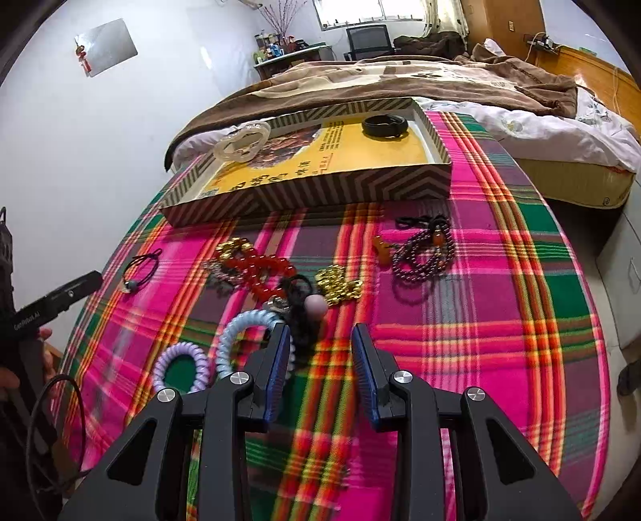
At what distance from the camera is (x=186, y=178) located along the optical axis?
0.987 feet

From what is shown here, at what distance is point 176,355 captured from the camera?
0.154 meters

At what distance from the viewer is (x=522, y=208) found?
157mm

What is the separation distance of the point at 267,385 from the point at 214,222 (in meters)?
0.227

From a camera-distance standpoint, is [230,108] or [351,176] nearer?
[351,176]

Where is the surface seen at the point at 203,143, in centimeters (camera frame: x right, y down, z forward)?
(-39.3, -42.9, 69.9)

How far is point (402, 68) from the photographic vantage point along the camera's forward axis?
89.6cm

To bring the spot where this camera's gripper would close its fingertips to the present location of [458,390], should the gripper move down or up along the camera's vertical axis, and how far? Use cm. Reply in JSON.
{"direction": "down", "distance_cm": 2.6}

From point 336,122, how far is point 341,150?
0.116m

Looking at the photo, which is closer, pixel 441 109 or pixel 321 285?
pixel 321 285

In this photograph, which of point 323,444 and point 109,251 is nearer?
point 323,444

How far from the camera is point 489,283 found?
0.131 meters

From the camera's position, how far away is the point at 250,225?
0.770 ft

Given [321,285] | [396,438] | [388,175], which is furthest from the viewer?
[388,175]

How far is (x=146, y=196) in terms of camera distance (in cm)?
119.3

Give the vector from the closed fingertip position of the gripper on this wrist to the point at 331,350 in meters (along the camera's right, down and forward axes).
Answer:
(0.006, 0.010, 0.007)

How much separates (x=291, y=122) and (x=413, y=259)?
1.108ft

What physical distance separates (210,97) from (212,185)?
6.139ft

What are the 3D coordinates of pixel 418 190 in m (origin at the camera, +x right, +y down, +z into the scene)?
(0.083, -0.065, 0.186)

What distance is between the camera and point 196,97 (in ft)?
4.501

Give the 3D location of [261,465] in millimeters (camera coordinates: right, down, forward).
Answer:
(-31, 107, 100)

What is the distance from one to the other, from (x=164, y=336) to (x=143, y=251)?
0.171 meters

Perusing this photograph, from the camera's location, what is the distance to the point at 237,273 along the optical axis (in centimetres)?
18.6

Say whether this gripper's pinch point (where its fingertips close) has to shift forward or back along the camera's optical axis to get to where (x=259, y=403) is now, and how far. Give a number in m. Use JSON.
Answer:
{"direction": "back", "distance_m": 0.059}

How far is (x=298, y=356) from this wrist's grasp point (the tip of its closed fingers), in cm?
2.2

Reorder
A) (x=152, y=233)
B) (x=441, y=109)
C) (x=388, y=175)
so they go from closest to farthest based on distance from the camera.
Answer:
(x=388, y=175), (x=152, y=233), (x=441, y=109)
